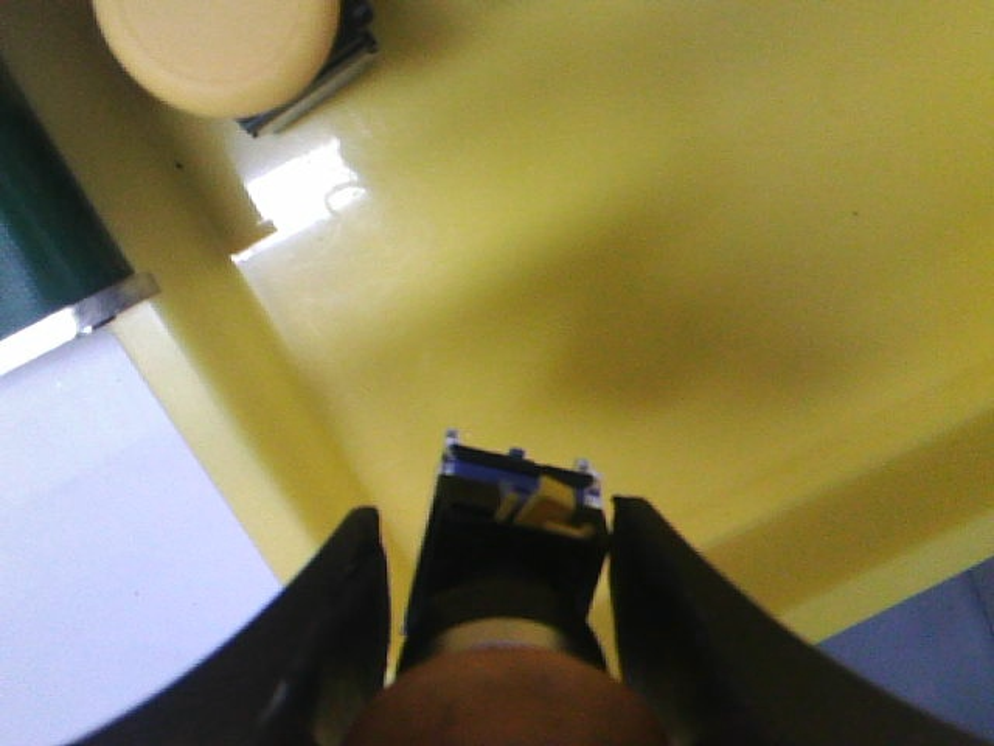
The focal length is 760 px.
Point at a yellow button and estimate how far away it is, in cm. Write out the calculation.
Position in the image: (219, 58)
Edge pixels: (117, 58), (325, 58)
Size in pixels = 325 - 117 = 208 px
True size ~ 3.4 cm
Distance = focal length * true size / size in pixels = 760 * 3.4 / 208 = 12.4 cm
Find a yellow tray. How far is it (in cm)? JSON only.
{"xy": [671, 241], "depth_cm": 21.9}
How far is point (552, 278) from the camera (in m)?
0.22
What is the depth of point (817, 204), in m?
0.22
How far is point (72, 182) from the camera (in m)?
0.15
